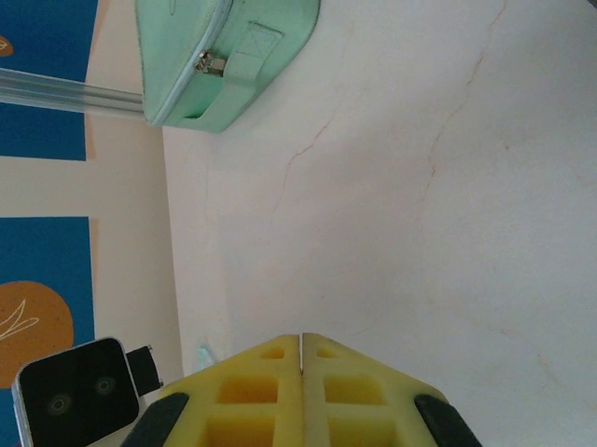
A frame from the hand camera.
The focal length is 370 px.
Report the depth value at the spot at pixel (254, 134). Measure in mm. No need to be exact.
408
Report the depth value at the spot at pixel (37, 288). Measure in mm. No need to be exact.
603
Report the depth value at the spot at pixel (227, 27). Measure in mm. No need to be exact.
291
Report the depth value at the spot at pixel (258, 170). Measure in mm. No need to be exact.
399
